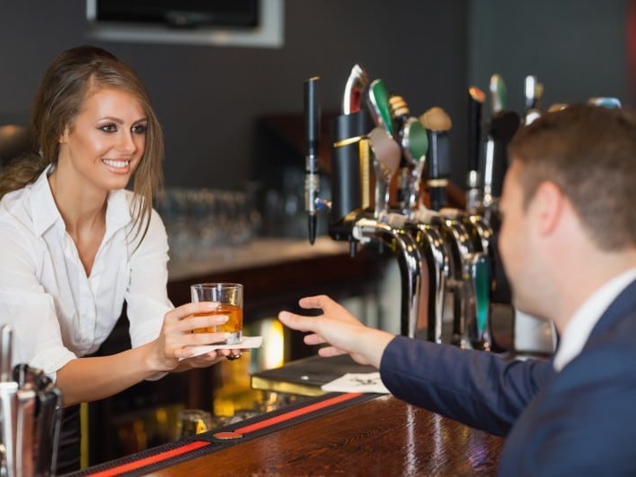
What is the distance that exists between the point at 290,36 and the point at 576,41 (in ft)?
7.06

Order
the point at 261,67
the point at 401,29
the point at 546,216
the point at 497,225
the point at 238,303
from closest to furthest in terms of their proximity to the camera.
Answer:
the point at 546,216 → the point at 238,303 → the point at 497,225 → the point at 261,67 → the point at 401,29

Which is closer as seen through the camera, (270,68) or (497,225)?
(497,225)

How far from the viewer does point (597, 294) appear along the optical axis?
1.34 m

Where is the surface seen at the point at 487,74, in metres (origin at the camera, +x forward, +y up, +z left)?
(6.99, 1.10, -1.14)

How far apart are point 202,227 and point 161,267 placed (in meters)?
2.10

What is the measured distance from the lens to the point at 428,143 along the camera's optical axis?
2536 mm

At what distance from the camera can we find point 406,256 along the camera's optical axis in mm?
2347

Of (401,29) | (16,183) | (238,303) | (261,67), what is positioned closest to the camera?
(238,303)

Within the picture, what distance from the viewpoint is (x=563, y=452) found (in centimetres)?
119

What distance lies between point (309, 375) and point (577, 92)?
470cm

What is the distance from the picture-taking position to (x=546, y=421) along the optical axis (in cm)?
124

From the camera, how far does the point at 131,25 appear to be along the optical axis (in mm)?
4640

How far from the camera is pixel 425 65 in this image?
657 cm

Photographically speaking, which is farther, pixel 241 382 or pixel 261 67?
pixel 261 67

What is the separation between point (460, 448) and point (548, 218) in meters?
0.66

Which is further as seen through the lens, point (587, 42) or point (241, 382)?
point (587, 42)

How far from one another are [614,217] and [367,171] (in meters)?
1.14

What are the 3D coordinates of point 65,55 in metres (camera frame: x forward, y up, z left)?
(2.30, 0.41, 0.56)

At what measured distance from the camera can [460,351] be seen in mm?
1732

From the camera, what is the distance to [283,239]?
5197 mm

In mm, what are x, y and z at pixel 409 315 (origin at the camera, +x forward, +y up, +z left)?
(2371, -176, -209)

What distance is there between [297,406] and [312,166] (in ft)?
1.90
